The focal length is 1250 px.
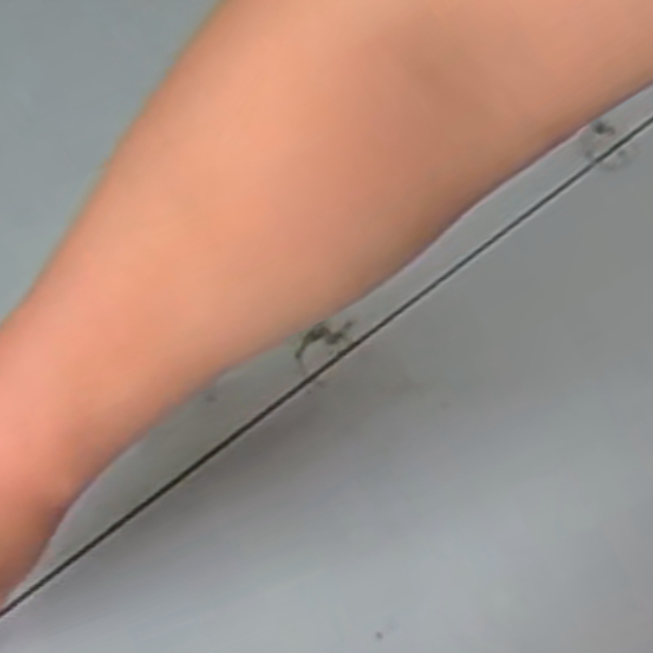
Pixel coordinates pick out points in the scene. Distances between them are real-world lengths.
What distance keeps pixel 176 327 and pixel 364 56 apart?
0.113m

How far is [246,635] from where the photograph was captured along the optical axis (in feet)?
1.893

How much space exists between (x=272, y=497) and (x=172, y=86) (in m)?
0.315

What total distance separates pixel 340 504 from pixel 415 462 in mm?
44

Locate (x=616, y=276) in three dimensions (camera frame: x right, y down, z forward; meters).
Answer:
(0.155, -0.027, 0.661)

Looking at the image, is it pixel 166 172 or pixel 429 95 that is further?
pixel 166 172

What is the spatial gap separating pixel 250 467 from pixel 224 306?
28.5 centimetres

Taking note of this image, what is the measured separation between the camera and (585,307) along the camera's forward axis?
66.0 centimetres

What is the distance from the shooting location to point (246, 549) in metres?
0.604

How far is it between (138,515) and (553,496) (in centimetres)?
20.2

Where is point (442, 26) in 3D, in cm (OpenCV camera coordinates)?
(2.6, -6.8, 27.7)

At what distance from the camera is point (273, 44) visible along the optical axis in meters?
0.303

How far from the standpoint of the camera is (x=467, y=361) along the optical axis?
25.84 inches

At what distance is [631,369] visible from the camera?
0.651 metres

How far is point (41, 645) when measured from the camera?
0.566m

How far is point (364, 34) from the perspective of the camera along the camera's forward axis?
28.5cm

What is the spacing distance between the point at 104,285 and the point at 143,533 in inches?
10.10

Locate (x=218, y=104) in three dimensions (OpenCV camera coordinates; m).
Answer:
(-0.028, -0.058, 0.321)

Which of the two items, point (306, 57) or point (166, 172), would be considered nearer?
point (306, 57)

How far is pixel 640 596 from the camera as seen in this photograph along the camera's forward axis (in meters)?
0.585
